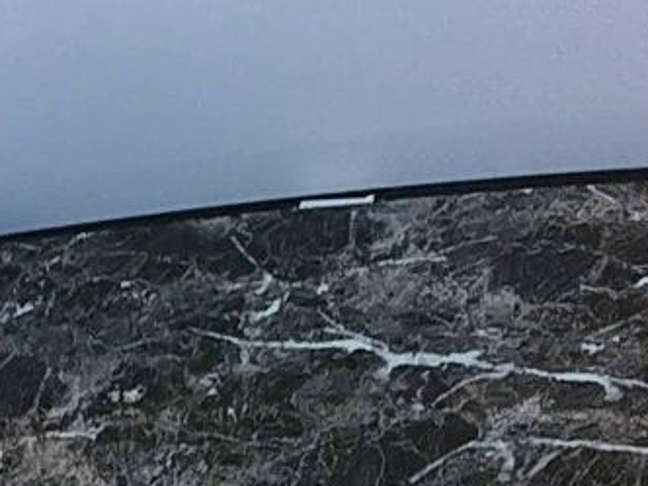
Of the surface at [108, 32] and the surface at [108, 168], the camera is farther from the surface at [108, 168].
Out of the surface at [354, 278] and the surface at [592, 323], the one further from the camera is the surface at [354, 278].
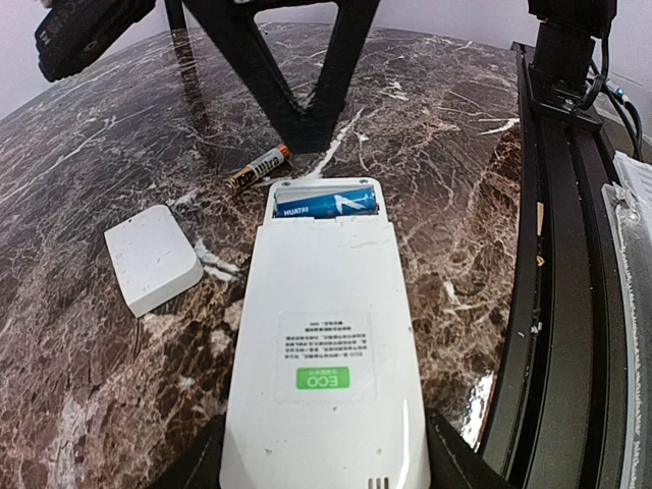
Of the surface at [583, 65] and the surface at [261, 42], the camera is farther from the surface at [583, 65].
Out of the surface at [115, 302] and the surface at [431, 39], the one further from the camera is the surface at [431, 39].
